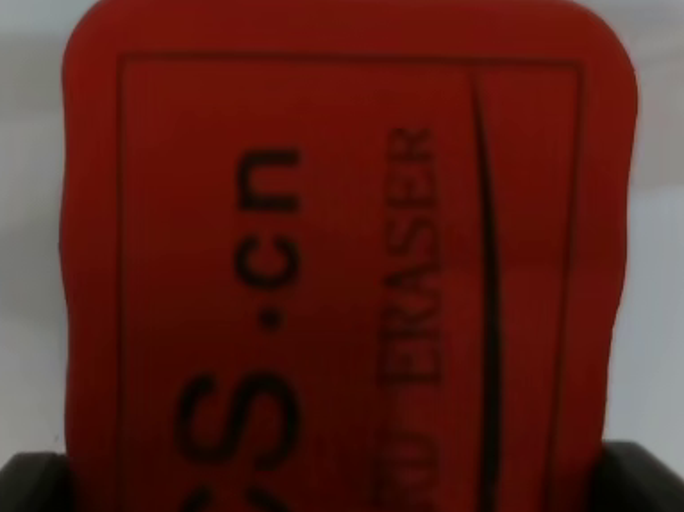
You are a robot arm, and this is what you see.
What's the depth to the eraser at x=343, y=286 in m? No need to be exact.
Answer: 0.11 m
How far off is point x=100, y=502 from whoever took this picture in m? No need to be exact.
Answer: 0.11 m
what's the gap in depth from point x=392, y=366 to point x=40, y=361
I need it in m. No need to be exact.
Answer: 0.05 m
How distant is point x=597, y=111 from the eraser at x=343, y=286 in m? No need to be exact.
Answer: 0.03 m
